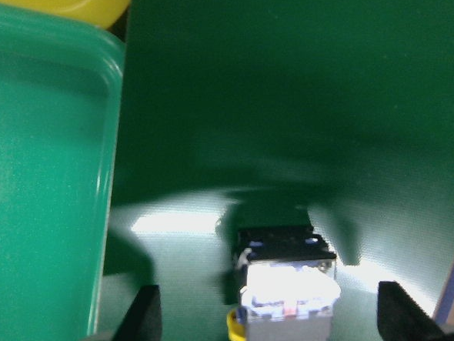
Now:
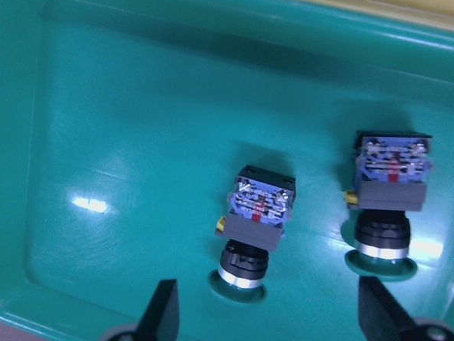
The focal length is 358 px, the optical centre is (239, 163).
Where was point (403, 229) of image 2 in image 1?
out of view
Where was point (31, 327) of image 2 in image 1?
out of view
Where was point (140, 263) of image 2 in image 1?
out of view
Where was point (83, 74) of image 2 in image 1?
out of view
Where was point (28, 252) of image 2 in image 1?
out of view
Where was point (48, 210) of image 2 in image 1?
out of view
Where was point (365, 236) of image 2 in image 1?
out of view
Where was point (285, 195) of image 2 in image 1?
moved
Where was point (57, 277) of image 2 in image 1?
out of view
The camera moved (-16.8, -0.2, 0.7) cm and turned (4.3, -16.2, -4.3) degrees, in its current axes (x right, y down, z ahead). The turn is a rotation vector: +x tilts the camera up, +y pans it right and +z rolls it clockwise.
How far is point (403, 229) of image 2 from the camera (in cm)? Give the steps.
In image 1: out of view, so can't triangulate
Estimated depth ≈ 19.1 cm
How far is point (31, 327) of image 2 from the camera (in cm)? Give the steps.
In image 1: out of view, so can't triangulate
Estimated depth ≈ 25.7 cm
